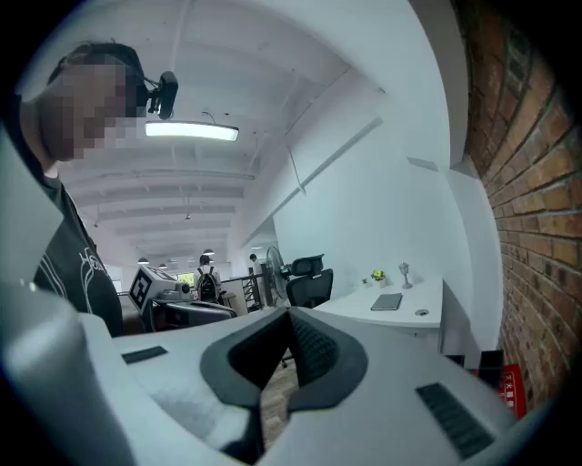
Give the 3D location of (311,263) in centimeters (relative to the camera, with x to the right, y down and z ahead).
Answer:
(16.2, 23.7, 110.8)

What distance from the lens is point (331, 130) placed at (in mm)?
1311

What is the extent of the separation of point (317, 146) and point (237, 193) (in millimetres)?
3299

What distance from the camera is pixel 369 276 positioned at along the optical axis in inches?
44.97

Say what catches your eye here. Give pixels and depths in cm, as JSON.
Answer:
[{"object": "notebook", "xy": [386, 303], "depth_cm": 65.1}]

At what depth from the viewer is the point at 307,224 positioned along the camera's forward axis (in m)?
1.85

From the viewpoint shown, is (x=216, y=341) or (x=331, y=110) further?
(x=331, y=110)

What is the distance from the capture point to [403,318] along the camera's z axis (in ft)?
1.53

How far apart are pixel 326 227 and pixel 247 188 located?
3104 mm

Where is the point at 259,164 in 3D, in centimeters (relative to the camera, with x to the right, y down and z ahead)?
(-77.3, -169.3, 304.7)

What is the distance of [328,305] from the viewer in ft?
3.12

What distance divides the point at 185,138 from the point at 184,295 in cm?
315.8

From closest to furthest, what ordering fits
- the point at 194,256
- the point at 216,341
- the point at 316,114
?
the point at 216,341
the point at 316,114
the point at 194,256

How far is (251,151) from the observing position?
8.804 feet

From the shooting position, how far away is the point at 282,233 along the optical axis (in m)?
2.44

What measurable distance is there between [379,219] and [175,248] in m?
5.92

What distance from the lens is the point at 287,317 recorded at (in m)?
0.10

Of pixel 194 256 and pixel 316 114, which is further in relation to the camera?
pixel 194 256
